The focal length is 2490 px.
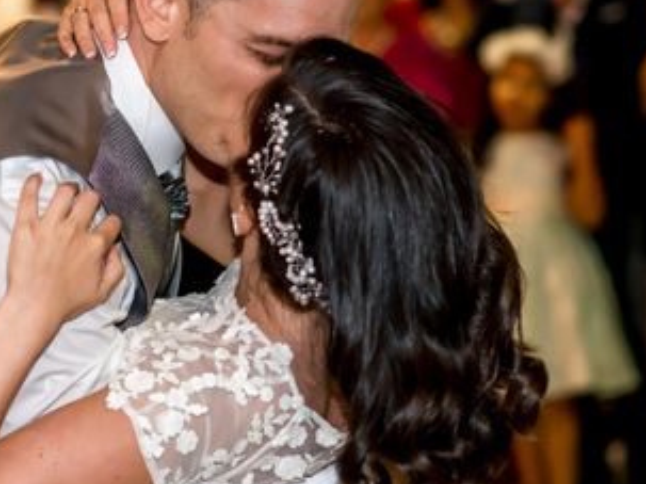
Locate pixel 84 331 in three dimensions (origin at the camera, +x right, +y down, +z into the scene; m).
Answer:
(-0.27, 0.10, 2.79)

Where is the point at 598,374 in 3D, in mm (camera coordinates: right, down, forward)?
(770, 370, 7023)

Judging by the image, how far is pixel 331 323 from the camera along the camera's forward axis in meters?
2.76

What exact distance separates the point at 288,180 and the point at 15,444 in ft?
1.39

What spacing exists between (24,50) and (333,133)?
41 cm

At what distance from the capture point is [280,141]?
109 inches

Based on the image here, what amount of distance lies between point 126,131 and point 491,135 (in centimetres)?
444

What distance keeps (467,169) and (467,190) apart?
0.09ft

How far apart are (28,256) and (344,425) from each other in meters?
0.45

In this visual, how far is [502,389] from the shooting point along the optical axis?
2888mm

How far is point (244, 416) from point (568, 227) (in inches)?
173

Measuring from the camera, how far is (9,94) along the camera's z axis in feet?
9.14

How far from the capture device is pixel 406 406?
9.04ft

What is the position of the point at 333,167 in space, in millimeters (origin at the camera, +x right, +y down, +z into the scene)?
(12, -82, 2741)

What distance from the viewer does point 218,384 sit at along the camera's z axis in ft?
9.11

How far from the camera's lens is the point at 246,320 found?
289cm

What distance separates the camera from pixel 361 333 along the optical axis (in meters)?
2.73

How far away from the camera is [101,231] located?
9.03 ft
